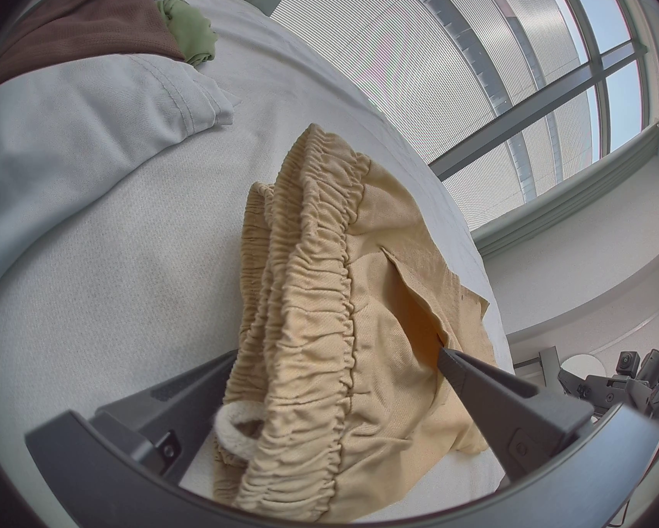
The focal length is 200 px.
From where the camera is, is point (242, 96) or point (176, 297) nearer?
point (176, 297)

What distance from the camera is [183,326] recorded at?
0.074 m

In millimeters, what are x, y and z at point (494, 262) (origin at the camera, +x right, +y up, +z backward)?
(1584, 1, -1560)

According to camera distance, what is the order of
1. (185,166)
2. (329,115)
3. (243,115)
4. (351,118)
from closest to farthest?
(185,166)
(243,115)
(329,115)
(351,118)

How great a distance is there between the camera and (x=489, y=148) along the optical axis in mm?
925

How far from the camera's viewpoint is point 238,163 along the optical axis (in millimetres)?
125

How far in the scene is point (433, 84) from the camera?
750 millimetres

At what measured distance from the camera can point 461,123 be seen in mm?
912

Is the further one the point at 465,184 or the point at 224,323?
the point at 465,184

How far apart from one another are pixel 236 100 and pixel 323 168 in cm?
16.6

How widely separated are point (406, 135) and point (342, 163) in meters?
1.294

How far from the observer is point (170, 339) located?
6.8 centimetres

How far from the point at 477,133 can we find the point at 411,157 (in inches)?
33.12

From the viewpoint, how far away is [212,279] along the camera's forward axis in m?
0.090

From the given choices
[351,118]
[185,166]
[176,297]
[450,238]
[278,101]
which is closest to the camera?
[176,297]

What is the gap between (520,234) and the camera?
1296mm

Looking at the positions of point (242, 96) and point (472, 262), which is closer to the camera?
point (242, 96)

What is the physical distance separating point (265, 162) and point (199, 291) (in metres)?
0.109

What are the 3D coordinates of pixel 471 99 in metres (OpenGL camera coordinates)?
(0.821, 0.956, -0.772)

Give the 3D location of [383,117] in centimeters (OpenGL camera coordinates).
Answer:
(24.5, 67.1, -76.3)

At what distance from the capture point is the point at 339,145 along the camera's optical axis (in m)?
0.076

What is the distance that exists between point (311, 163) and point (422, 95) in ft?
4.158

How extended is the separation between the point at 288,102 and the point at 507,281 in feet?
6.935
